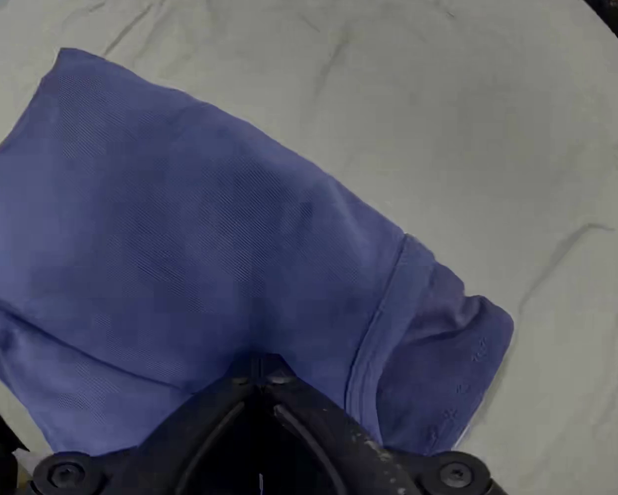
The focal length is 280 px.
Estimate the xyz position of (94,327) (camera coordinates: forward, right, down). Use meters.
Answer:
(0.094, -0.091, 0.036)

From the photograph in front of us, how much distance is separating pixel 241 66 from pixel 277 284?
12.5 cm

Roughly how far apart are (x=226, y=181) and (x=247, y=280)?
0.124ft

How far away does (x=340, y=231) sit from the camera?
99 mm

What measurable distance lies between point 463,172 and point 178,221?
0.460 ft

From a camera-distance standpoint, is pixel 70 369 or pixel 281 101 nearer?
pixel 70 369

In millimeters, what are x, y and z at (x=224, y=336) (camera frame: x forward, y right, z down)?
(101, -31, 34)

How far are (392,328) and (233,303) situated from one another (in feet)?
0.195

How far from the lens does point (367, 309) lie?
9.8 centimetres

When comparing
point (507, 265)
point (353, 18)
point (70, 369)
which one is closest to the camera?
point (70, 369)

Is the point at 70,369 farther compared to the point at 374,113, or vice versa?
the point at 374,113

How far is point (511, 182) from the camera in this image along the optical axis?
13.6 centimetres

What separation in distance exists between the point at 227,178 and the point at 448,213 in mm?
104

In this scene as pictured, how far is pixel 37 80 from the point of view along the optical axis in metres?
0.129

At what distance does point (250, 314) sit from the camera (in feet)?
0.331

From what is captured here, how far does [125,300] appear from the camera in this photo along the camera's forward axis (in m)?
0.097

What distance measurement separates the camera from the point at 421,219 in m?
0.127

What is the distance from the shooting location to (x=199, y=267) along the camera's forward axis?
3.92 inches

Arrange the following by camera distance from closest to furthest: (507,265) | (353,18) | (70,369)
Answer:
(70,369) < (507,265) < (353,18)

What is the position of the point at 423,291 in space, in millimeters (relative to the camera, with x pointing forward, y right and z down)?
(100, 43, 17)

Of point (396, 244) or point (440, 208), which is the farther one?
point (440, 208)

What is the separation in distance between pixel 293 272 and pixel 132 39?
202 mm

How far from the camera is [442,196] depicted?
0.130 metres
